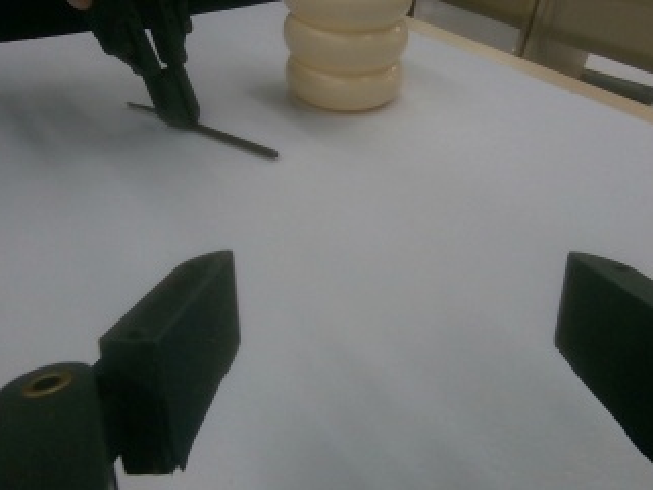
So how far away from us is pixel 145,437 in this picture (meters)? Reply in plain English.
=> The image puts pixel 145,437 at a depth of 0.069 m.
For this image, determine the depth of pixel 84,172. Report lengths in meters. Reply in plain English.
=> Along the camera's viewing axis, pixel 84,172 is 0.301 m out.
Who is nearer to the camera, pixel 166,82 or pixel 517,260? Reply in plain English.
=> From the camera's viewpoint, the closer of pixel 166,82 and pixel 517,260 is pixel 517,260.
Camera-to-pixel 594,31 range (meters)? Reply in plain English.
=> Measured from the camera, pixel 594,31 is 1.275 m away.
Pixel 517,260 from pixel 166,82, distance (meters)? Reply in plain English.
=> The distance of pixel 517,260 from pixel 166,82 is about 0.268 m.
I'd like the distance from the camera to pixel 213,70. Report lengths in meters. Reply in plain English.
=> The distance between the lens and pixel 213,70 is 0.423 m.
From this vantage point, how far off is pixel 484,62 (meters)? Reply in plain English.
=> Pixel 484,62 sits 0.460 m from the camera.
